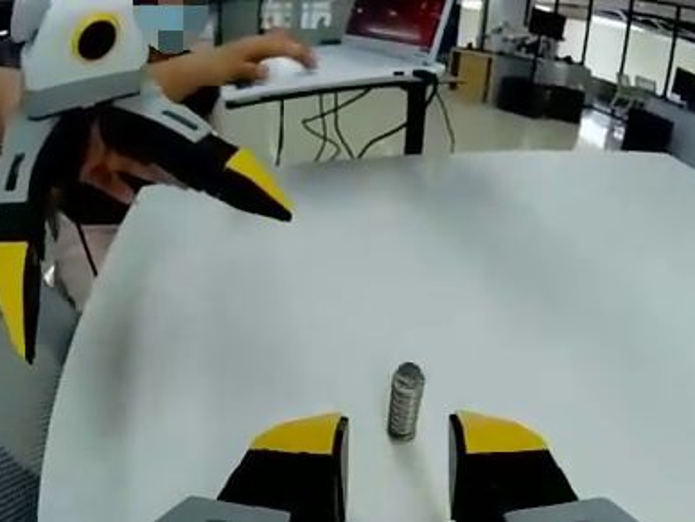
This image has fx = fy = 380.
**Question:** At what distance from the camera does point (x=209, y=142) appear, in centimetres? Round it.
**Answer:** Approx. 20 cm.

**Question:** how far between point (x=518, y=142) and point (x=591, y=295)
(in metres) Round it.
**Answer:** Approx. 3.57 m.

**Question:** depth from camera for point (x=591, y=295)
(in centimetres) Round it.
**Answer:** Approx. 29 cm.

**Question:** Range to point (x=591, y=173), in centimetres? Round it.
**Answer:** Approx. 56 cm.

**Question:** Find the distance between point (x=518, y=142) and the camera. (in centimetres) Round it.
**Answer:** Approx. 334 cm.

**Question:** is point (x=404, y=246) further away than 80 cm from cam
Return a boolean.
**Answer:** False

